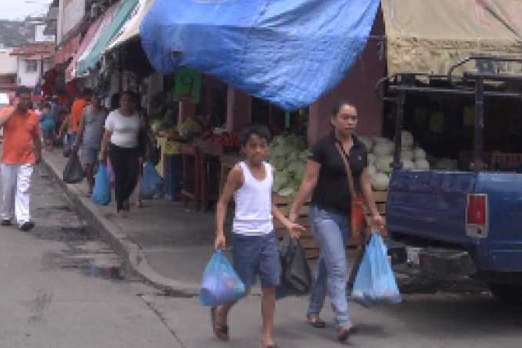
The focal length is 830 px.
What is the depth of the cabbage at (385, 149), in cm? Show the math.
Endpoints: (374, 148), (393, 148)
True span ≈ 22.1 cm
Span in pixels = 393 - 374 = 19 px
Distance from the camera = focal length × true span / span in pixels = 830 × 22.1 / 19 = 965.4 cm
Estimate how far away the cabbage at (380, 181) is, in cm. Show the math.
Endpoints: (370, 179), (389, 179)
True span ≈ 20.2 cm
Span in pixels = 389 - 370 = 19 px
Distance from the camera = focal length × true span / span in pixels = 830 × 20.2 / 19 = 882.4 cm
